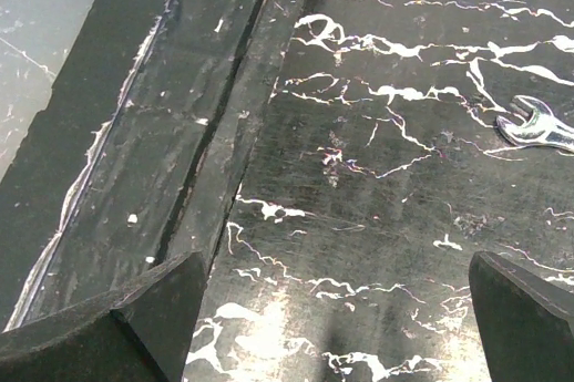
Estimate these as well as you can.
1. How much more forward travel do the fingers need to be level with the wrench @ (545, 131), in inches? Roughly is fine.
6 inches ahead.
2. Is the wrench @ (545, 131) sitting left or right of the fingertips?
Hmm, right.
